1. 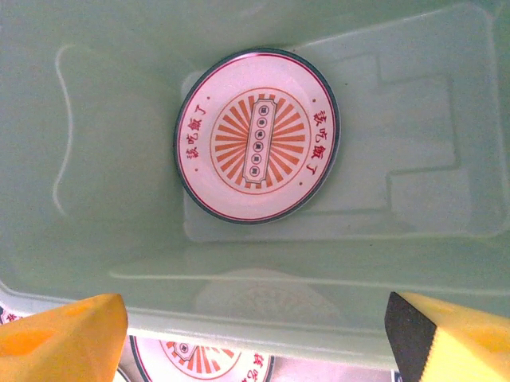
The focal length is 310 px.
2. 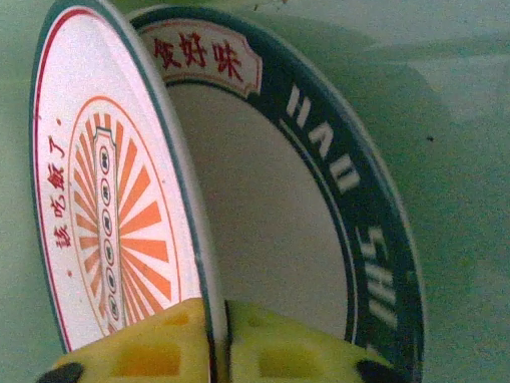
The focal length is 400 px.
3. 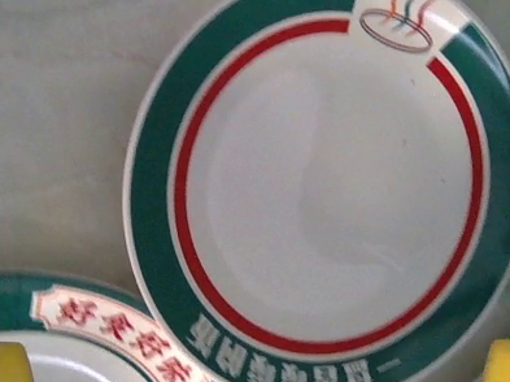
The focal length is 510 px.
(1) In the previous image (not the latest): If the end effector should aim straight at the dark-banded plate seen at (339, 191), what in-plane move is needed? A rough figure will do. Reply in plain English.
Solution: Shift it 4 cm right and 2 cm up.
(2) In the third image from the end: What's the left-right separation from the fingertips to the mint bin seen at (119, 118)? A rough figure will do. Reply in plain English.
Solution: 12 cm left, roughly.
